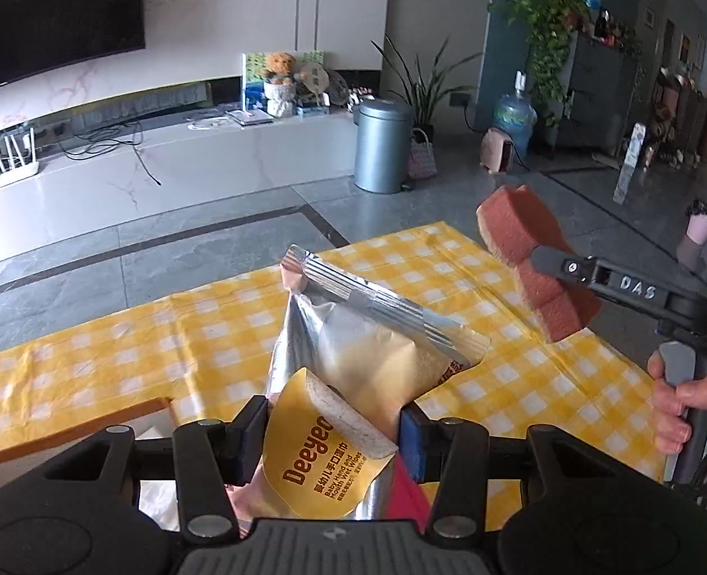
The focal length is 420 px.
### Q: distance between the silver wipes pack near (365, 345) and the yellow checked desk near (198, 334)?
About 0.414 m

### Tell me the distance from the viewpoint to the silver wipes pack near (365, 345).
About 0.128 m

### If I'm looking through this camera, how far away is the yellow checked desk near (198, 334)?
About 0.491 m

### How much more distant than the spot at (335, 424) is the spot at (177, 84)?
About 1.359 m

